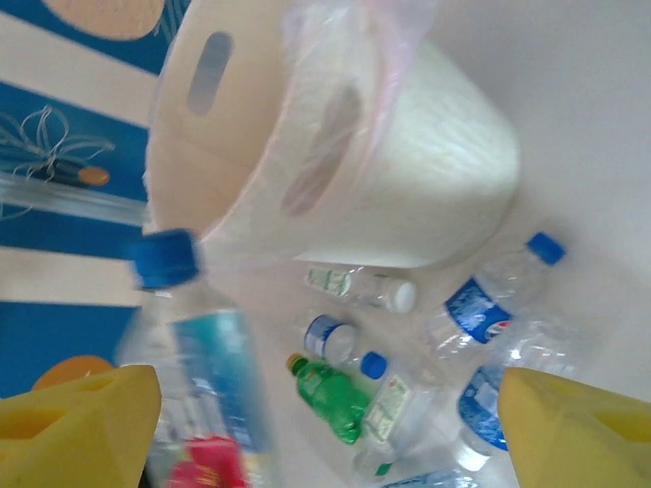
Question: Relative to the held bottle seen at column 198, row 347, is the camera's pointing error a leftward one?
Answer: No

Question: If the held bottle seen at column 198, row 347 were slid sideways to the farther side edge of the photo, which edge would it reach, left or right?
Answer: Right

